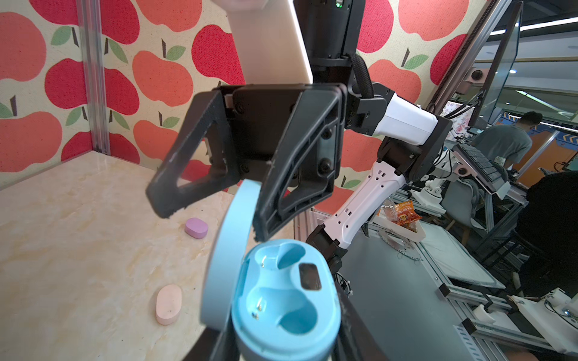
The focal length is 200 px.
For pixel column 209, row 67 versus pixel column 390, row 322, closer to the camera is pixel column 390, row 322.
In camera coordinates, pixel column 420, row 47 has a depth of 22 inches.
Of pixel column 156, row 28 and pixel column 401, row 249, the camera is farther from pixel column 401, row 249.
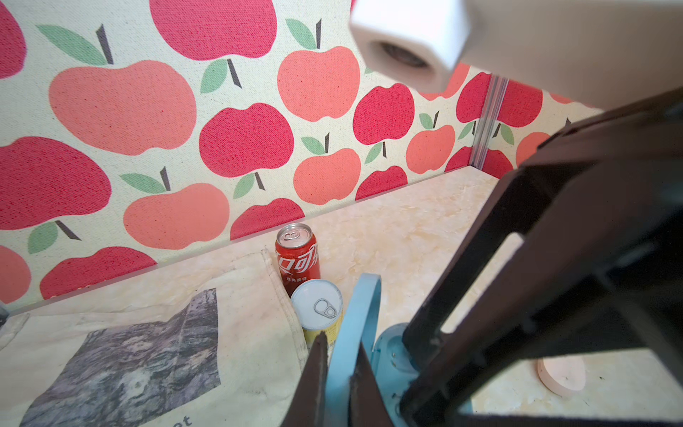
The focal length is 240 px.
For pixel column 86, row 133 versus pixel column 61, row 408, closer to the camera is pixel column 61, row 408.
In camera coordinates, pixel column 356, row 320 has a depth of 3 inches.
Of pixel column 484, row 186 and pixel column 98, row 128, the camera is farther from pixel column 484, row 186.
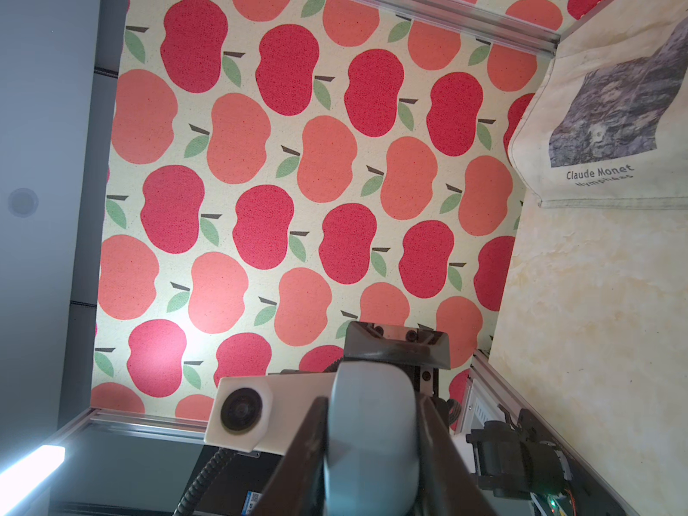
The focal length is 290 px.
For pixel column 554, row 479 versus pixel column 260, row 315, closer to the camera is pixel column 554, row 479.
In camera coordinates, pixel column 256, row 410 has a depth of 6 inches.
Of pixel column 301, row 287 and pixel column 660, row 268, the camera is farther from pixel column 301, row 287.
